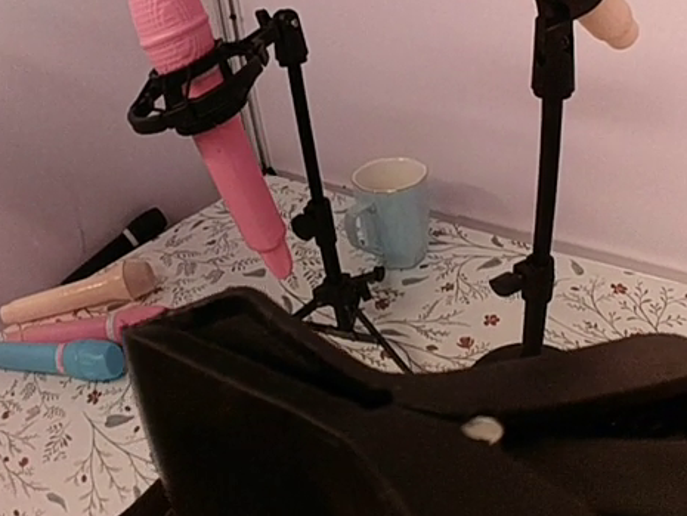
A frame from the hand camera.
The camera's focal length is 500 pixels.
- If you tore the picture into two strips with a vertical tear separating the blue mug at [387, 219] from the pink microphone at [170, 19], which strip would the pink microphone at [170, 19] be on, the left or right strip?
(A) right
(B) left
- (B) left
- If a laser pointer held at the blue mug at [387, 219] put its dot on the pink microphone at [170, 19], in which direction across the image was it shining, left or right?
(A) right
(B) left
- (B) left
- If pixel size alone were used to judge real size, would that method overestimate or underestimate the blue mug at [387, 219] relative to the pink microphone at [170, 19]?
(A) underestimate
(B) overestimate
- (A) underestimate
